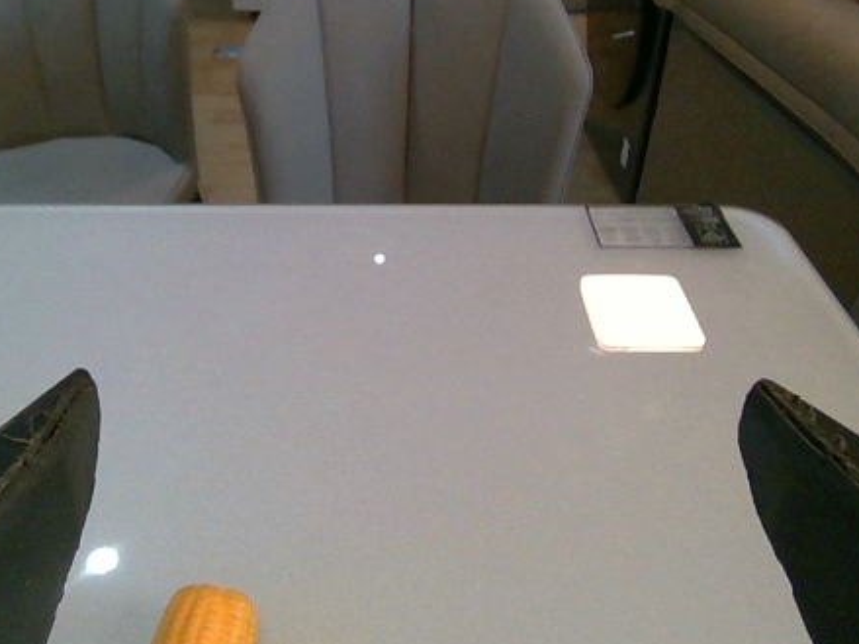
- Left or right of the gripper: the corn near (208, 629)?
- Left
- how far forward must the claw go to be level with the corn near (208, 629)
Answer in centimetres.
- 14.9 centimetres
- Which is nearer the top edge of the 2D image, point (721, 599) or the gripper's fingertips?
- The gripper's fingertips
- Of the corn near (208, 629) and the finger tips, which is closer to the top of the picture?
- The finger tips
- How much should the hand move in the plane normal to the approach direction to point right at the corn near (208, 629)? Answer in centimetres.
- 7.8 centimetres to the left and 28.2 centimetres down
